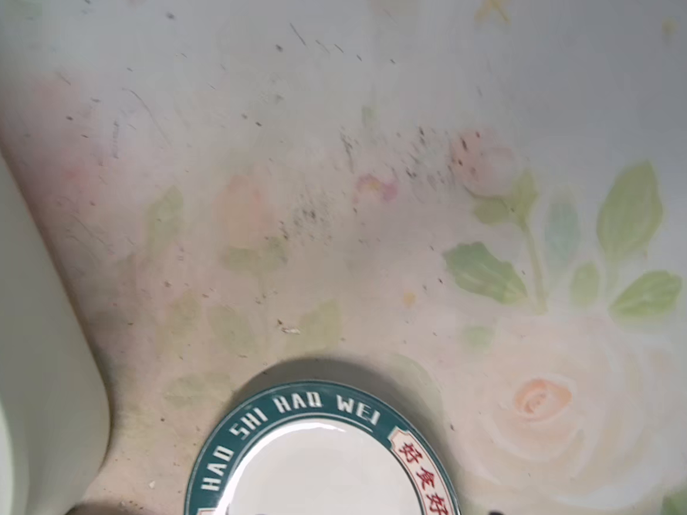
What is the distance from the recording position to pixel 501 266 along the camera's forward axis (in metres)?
0.233

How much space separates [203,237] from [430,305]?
0.539 feet

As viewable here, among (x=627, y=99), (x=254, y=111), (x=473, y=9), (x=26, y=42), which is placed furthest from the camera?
(x=26, y=42)

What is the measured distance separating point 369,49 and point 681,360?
25.1 cm

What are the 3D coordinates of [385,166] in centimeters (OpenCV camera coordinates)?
(2.8, -5.3, 26.1)

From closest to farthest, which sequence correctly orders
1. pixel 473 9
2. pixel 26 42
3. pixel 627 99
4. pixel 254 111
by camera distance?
pixel 627 99
pixel 473 9
pixel 254 111
pixel 26 42

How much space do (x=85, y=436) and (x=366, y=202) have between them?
0.230 metres

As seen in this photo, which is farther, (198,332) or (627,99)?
(198,332)

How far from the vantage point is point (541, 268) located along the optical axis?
0.741 ft

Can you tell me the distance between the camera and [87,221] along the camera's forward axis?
1.040ft

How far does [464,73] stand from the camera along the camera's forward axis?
0.254m

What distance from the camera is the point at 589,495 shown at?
0.655 feet

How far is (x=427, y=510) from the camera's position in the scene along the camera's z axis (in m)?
0.218

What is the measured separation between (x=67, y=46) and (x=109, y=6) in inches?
1.73

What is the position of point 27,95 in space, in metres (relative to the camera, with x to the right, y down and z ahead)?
(-0.243, -0.114, 0.343)

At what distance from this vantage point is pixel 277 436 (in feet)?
0.815

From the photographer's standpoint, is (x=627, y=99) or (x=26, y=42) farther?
(x=26, y=42)

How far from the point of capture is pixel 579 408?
8.16 inches

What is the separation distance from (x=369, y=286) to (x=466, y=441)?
10.7 centimetres

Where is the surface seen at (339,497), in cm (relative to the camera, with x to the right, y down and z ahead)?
(-0.2, 14.3, 23.7)

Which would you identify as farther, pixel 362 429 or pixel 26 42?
pixel 26 42

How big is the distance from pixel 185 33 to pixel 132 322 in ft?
0.652

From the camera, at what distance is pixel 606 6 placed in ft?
0.773
